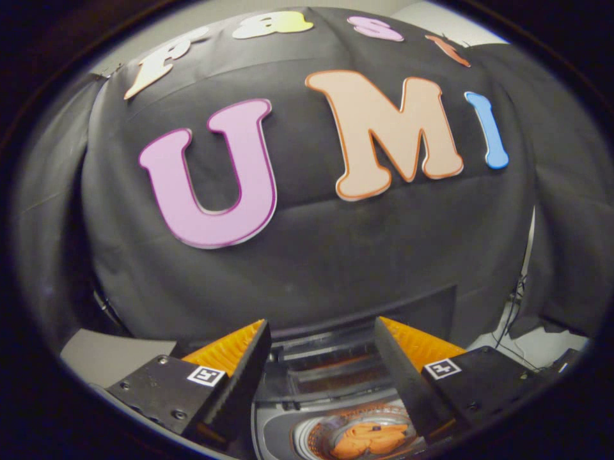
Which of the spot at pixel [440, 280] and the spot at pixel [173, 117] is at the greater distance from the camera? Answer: The spot at pixel [440, 280].
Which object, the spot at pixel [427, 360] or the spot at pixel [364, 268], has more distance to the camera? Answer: The spot at pixel [364, 268].
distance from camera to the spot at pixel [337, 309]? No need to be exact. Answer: 19 inches.
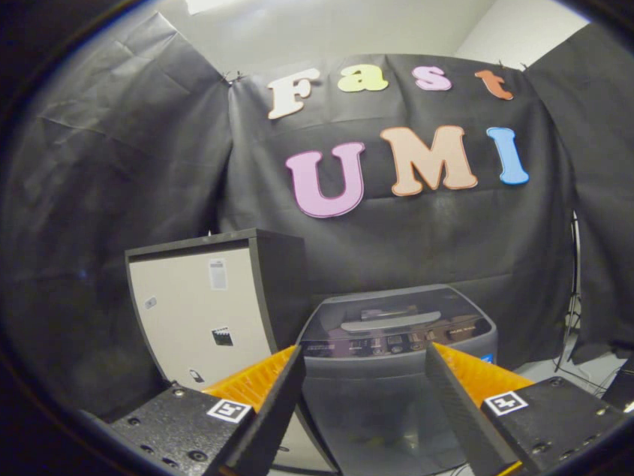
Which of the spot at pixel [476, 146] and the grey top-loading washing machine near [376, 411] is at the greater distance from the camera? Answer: The spot at pixel [476, 146].
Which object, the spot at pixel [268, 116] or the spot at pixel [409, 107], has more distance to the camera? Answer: The spot at pixel [268, 116].
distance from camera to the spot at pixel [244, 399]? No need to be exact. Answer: 3 inches.
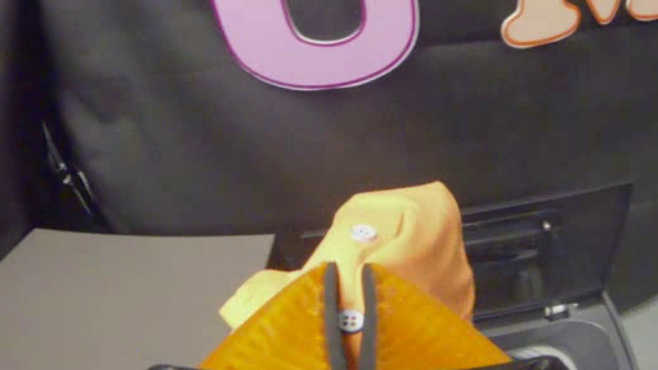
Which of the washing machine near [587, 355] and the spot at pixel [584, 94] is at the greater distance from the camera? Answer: The spot at pixel [584, 94].
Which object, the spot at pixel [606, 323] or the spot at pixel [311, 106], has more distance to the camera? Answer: The spot at pixel [311, 106].
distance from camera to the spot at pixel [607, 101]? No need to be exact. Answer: 22 inches.
